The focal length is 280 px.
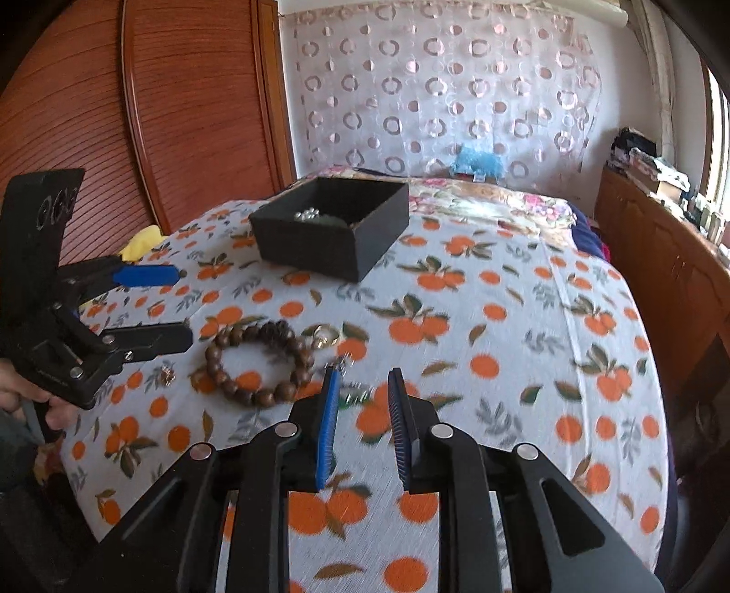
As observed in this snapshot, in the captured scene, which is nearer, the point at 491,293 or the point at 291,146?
the point at 491,293

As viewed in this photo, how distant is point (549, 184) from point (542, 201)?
0.750 m

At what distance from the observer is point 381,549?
10.0cm

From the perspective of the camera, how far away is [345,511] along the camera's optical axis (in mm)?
117

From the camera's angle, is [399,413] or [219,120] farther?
[219,120]

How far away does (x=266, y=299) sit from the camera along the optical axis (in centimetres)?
24.9

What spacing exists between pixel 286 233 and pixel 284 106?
7.621 ft

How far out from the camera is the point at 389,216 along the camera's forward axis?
0.268 meters

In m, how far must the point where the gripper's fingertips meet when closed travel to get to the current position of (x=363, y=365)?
0.059

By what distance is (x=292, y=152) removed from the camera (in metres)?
2.127

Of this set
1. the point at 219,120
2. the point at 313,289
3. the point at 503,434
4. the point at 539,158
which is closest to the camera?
the point at 503,434

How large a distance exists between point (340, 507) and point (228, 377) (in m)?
0.114

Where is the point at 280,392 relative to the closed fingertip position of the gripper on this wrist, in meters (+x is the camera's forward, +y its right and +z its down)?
(0.036, -0.053, 0.016)

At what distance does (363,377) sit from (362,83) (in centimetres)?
221.7

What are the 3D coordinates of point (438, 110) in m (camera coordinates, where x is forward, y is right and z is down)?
(1.581, 0.532, -1.396)

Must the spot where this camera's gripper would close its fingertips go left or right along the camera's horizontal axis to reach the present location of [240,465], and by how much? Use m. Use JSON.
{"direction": "left", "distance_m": 0.036}

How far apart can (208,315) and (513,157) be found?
211.7 cm

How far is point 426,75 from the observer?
141.7cm

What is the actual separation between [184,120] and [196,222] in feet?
2.340

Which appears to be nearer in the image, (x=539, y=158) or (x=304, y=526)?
(x=304, y=526)

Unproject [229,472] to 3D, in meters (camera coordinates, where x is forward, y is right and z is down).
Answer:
(0.061, -0.036, 0.045)

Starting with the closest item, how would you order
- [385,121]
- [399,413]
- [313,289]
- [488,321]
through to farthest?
[399,413] < [488,321] < [313,289] < [385,121]

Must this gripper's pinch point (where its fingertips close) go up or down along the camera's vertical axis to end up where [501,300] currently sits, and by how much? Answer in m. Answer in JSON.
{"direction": "up", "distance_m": 0.043}

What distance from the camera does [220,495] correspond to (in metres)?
0.055

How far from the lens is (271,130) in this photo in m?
1.171

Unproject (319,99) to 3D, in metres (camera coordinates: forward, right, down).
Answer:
(1.766, -0.349, -1.658)

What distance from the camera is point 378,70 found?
58.71 inches
